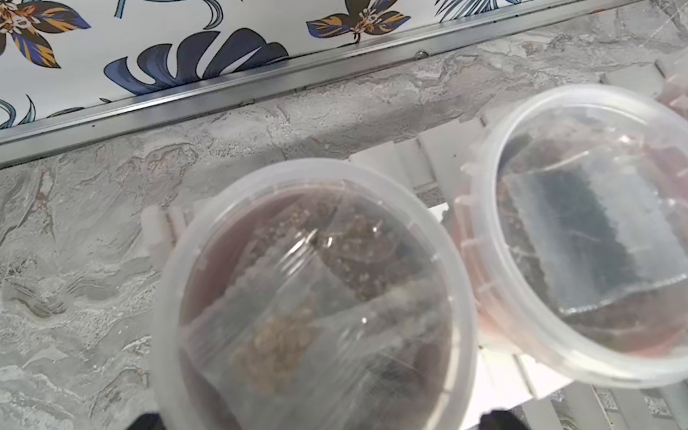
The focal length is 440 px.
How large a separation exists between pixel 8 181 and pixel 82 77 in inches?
4.84

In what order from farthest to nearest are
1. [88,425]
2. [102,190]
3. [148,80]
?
[148,80], [102,190], [88,425]

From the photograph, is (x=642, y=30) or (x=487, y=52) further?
(x=642, y=30)

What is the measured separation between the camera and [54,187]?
43.4cm

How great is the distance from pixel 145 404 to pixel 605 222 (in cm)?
39.8

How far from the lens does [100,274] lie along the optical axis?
1.363 feet

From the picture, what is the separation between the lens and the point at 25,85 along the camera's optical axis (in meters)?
0.419

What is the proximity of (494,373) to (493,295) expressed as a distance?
0.209 ft

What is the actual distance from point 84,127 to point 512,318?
49.1 cm

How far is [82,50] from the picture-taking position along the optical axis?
40.6 cm

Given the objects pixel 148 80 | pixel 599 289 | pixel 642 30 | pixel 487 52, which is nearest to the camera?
pixel 599 289

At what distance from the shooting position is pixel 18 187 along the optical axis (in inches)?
16.94

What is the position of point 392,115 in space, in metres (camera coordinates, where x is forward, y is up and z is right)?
(0.499, 0.108, 0.054)

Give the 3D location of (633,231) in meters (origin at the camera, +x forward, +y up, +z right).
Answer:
(0.111, -0.003, 0.071)

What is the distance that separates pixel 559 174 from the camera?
0.115 metres

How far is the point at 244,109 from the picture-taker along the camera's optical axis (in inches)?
18.98

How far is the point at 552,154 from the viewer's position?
11.6 cm

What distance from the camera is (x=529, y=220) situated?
0.363 ft

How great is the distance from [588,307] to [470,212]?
0.033m

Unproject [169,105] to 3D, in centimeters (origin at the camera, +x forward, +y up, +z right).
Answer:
(47.9, 11.6, -19.6)

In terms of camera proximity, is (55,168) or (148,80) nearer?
(55,168)

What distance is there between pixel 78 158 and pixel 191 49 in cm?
15.9

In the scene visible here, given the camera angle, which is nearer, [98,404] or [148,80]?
[98,404]
